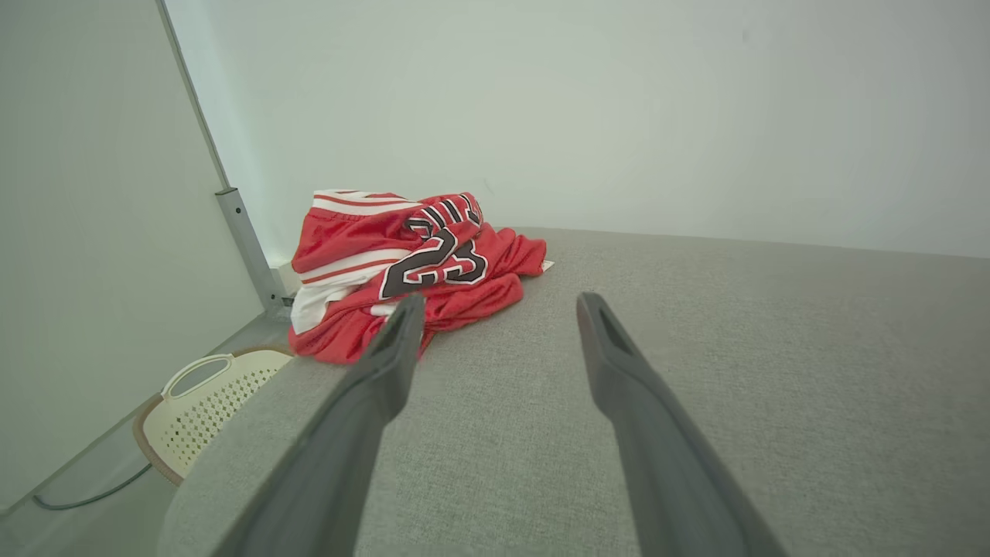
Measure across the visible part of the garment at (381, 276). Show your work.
Actual span ≈ 19.1 cm
Edge pixels: (299, 275), (519, 280)
Span in pixels = √((519 − 299)² + (280 − 275)²) = 220 px
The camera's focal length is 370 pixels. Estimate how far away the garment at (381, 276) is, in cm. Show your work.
Distance from the camera = focal length × actual span / span in pixels = 370 × 19.1 / 220 = 32.1 cm
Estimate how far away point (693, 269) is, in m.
0.387
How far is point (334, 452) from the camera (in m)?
0.064
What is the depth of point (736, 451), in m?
0.218
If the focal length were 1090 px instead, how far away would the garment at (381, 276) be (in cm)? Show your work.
Distance from the camera = focal length × actual span / span in pixels = 1090 × 19.1 / 220 = 94.6 cm
